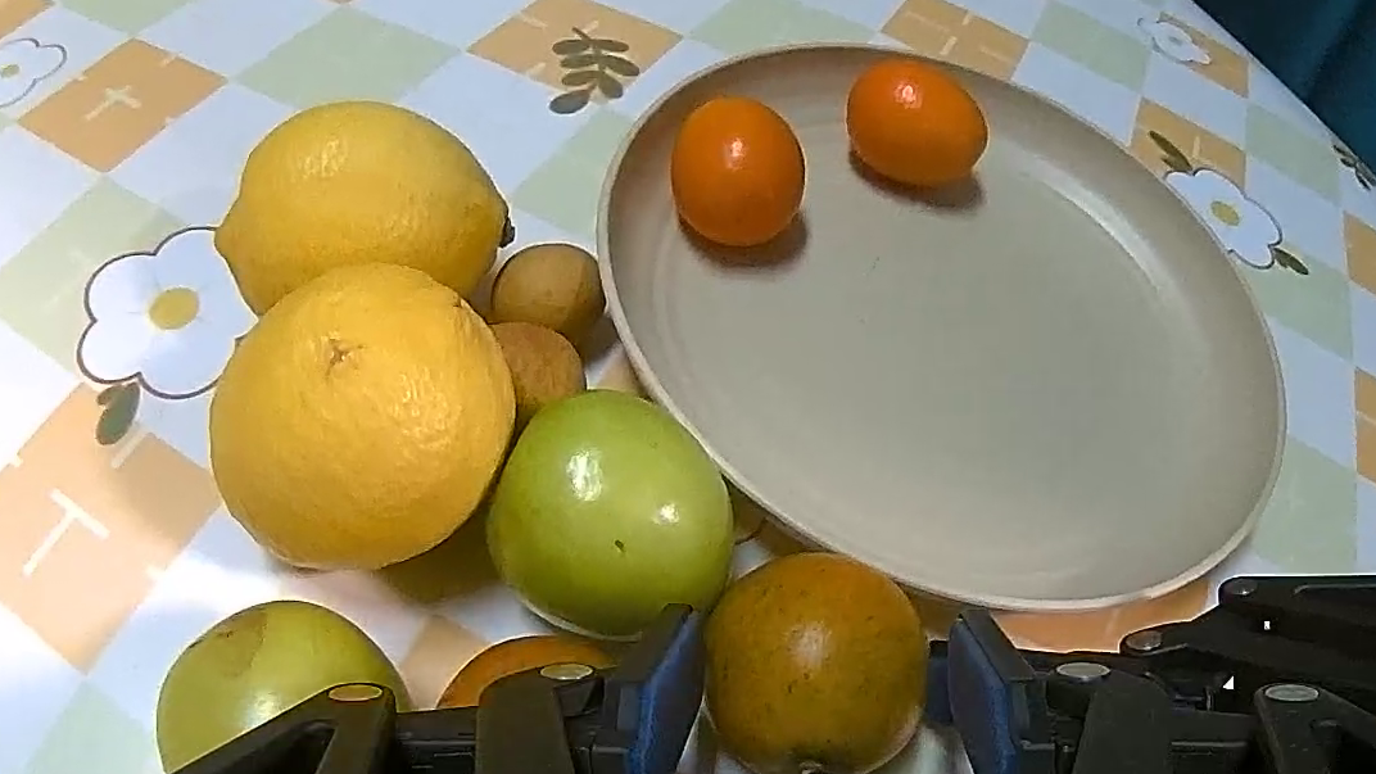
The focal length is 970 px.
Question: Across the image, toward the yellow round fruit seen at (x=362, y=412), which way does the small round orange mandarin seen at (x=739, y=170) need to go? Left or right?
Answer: left

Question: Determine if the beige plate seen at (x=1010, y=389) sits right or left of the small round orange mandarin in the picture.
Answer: right

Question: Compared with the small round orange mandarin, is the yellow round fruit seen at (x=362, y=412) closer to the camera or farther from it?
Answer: closer

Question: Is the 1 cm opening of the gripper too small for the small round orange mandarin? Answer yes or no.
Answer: yes

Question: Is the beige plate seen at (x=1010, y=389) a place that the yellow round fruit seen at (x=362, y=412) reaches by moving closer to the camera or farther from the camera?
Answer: farther

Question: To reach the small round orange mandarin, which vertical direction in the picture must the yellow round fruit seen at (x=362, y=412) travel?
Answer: up

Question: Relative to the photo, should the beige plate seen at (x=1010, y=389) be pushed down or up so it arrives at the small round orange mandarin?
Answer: up

